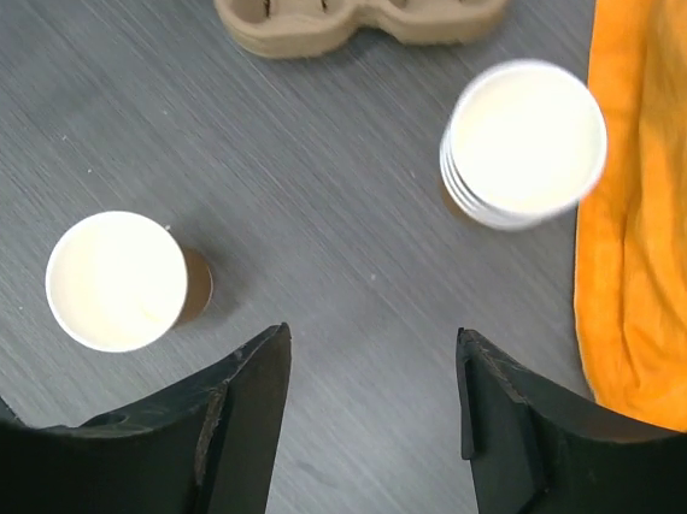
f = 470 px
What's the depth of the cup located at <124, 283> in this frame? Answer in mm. 314
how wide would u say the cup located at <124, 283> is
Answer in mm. 87
